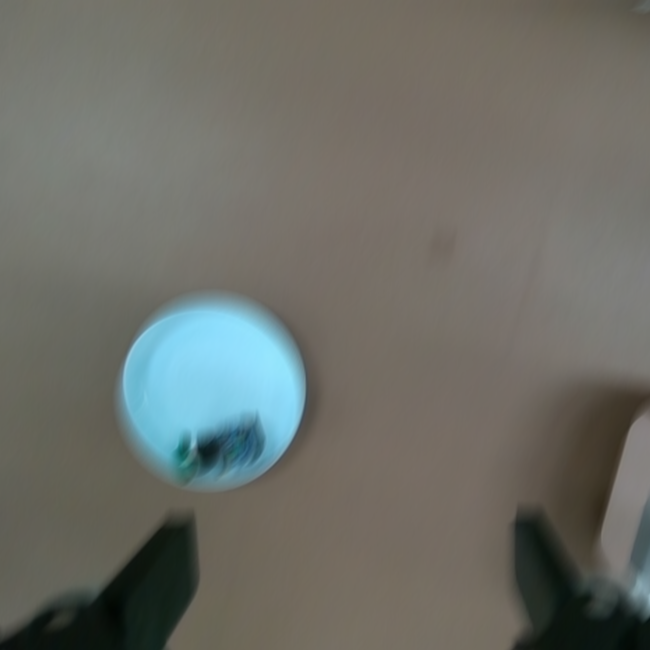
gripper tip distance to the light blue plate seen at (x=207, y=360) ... 0.430 m
